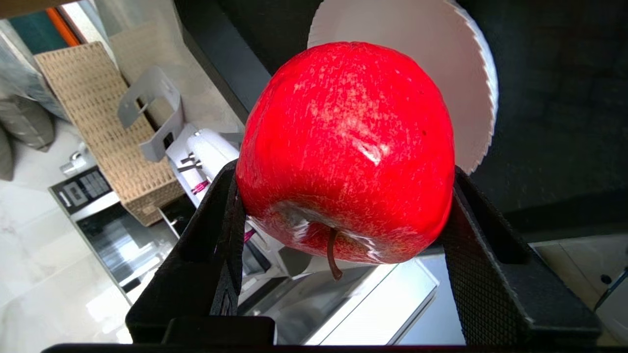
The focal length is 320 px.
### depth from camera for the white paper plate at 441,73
about 13.1 cm

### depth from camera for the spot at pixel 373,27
about 14.4 cm

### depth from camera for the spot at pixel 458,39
about 11.9 cm

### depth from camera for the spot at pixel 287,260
about 33.3 cm

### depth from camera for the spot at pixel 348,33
about 15.4 cm

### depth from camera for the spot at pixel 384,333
about 28.4 cm

